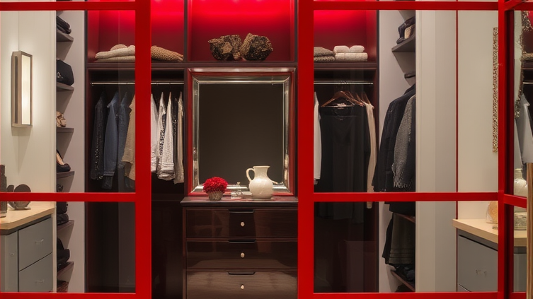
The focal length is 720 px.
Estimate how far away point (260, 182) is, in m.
4.793
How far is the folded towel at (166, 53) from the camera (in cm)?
507.0
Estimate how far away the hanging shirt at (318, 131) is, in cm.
271.9
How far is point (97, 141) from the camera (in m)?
2.709
